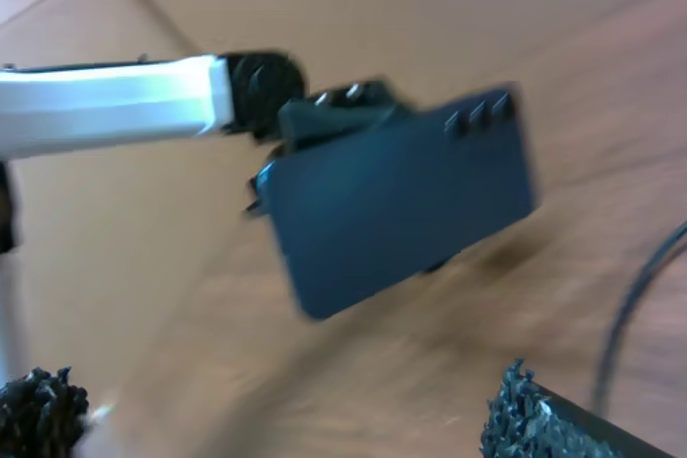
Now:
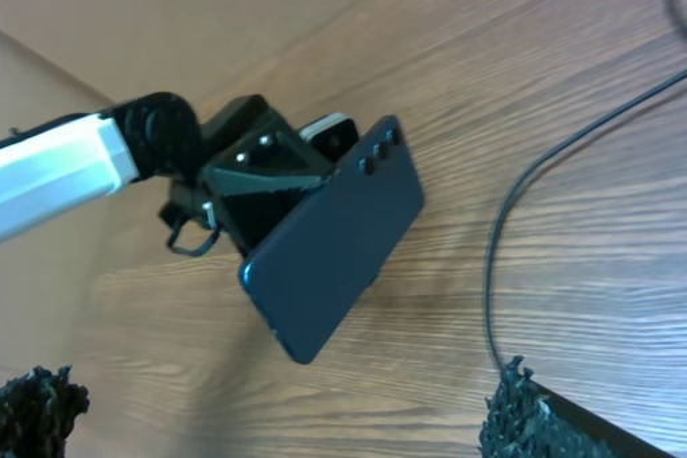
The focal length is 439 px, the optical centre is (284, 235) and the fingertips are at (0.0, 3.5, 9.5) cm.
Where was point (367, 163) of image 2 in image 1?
[458, 122]
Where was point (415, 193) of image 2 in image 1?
[522, 188]
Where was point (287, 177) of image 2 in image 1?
[361, 109]
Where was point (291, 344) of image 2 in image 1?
[303, 279]
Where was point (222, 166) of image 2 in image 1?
[297, 102]
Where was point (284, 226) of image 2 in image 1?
[327, 144]
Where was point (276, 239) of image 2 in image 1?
[313, 151]
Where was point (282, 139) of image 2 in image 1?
[374, 93]
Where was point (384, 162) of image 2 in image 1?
[484, 134]
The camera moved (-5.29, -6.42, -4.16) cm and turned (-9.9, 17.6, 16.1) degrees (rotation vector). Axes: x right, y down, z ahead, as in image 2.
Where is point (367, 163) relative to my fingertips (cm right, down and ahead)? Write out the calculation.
Same point in image 1: (458, 122)
Lens distortion: small
Without the rotation = (458, 122) rotated by (9.9, -17.6, -16.1) degrees = (275, 20)
Parallax in y = 20 − 163 = -143 px
Pixels from centre = 20 − 235 = -215 px
Depth = (focal length × move down − pixels from centre × move ahead) ÷ parallax = (439 × (-6.42) − (-215) × (-4.16)) ÷ (-143) = (-2818.38 − 894.4) ÷ (-143) = -3712.78 ÷ (-143) = 26.0 cm
Right of the camera = (x − centre x) × depth ÷ focal length = (367 − 284) × 26.0 ÷ 439 = 4.9 cm
Down from the camera = (y − centre y) × depth ÷ focal length = (163 − 235) × 26.0 ÷ 439 = -4.3 cm
Offset = (right, down, depth) − fingertips = (4.9, -4.3, 26.0) − (0.0, 3.5, 9.5) = (4.9, -7.8, 16.5) cm
If I closed now, would that point be between the fingertips? no
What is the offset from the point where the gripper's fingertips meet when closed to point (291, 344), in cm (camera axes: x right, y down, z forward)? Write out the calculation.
Same point in image 1: (303, 279)
Lens distortion: small
Without the rotation = (303, 279) rotated by (9.9, -17.6, -16.1) degrees = (168, 216)
Parallax in y = 216 − 344 = -128 px
Pixels from centre = 216 − 235 = -19 px
Depth = (focal length × move down − pixels from centre × move ahead) ÷ parallax = (439 × (-6.42) − (-19) × (-4.16)) ÷ (-128) = (-2818.38 − 79.04) ÷ (-128) = -2897.42 ÷ (-128) = 22.6 cm
Right of the camera = (x − centre x) × depth ÷ focal length = (291 − 284) × 22.6 ÷ 439 = 0.4 cm
Down from the camera = (y − centre y) × depth ÷ focal length = (344 − 235) × 22.6 ÷ 439 = 5.6 cm
Offset = (right, down, depth) − fingertips = (0.4, 5.6, 22.6) − (0.0, 3.5, 9.5) = (0.4, 2.1, 13.1) cm
If I closed now, would that point be between the fingertips? no
